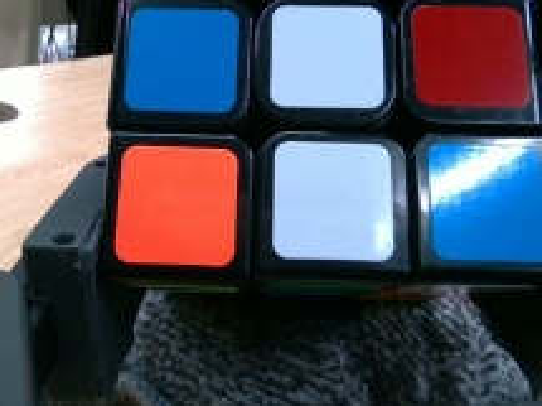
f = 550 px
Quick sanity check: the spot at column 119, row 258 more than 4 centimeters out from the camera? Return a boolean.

true

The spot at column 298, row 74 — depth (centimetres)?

7.8 centimeters

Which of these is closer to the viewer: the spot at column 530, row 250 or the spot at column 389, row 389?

the spot at column 530, row 250

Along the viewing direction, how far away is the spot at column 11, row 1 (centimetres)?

167.1 centimeters

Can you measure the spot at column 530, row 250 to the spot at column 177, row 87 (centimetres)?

5.3 centimeters

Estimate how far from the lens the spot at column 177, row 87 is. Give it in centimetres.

7.8 centimeters

